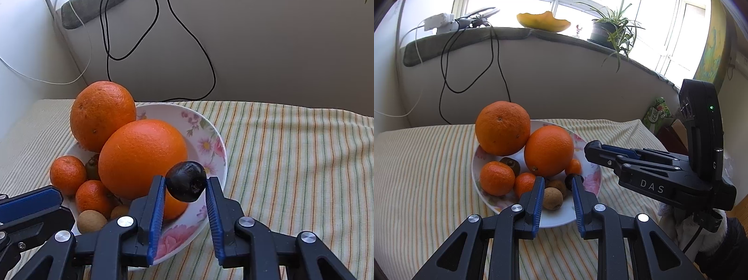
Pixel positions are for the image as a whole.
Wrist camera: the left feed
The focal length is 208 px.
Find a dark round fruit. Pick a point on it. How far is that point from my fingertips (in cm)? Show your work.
Where the fingertips would meet: pixel (185, 187), depth ~ 12.9 cm
Dark round fruit: pixel (185, 181), depth ~ 11.2 cm
Forward = object depth - fingertip depth = 11.2 - 12.9 = -1.7 cm
Right of the fingertips ~ 0.0 cm
Down from the fingertips ~ -0.8 cm
Straight-line distance = sqrt(forward**2 + right**2 + down**2) = sqrt((-1.7)**2 + 0.0**2 + (-0.8)**2) = 1.9 cm
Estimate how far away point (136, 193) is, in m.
0.148
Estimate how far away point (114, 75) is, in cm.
53.3
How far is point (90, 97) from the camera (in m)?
0.175
